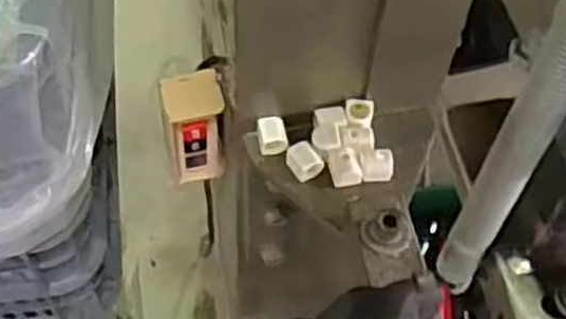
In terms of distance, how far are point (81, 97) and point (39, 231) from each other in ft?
0.35

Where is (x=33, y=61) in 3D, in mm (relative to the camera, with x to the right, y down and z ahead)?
(-138, -54, 434)

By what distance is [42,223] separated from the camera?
563 millimetres

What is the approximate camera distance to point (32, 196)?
0.53 meters

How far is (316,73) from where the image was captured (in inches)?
24.09

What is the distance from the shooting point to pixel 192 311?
140.6 cm

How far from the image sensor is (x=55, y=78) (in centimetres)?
49.2

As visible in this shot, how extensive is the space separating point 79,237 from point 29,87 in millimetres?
236

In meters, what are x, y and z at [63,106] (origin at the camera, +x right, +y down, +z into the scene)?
(-0.143, -0.035, 0.516)

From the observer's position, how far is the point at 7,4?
456 millimetres

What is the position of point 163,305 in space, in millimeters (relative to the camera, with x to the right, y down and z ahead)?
(-211, 254, 1410)

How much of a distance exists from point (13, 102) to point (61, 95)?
0.07 metres

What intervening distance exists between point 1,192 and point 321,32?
0.794 ft

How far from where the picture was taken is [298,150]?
0.61 m

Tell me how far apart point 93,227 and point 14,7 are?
0.878 ft

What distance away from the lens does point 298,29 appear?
55.0cm

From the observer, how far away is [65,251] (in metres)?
0.65
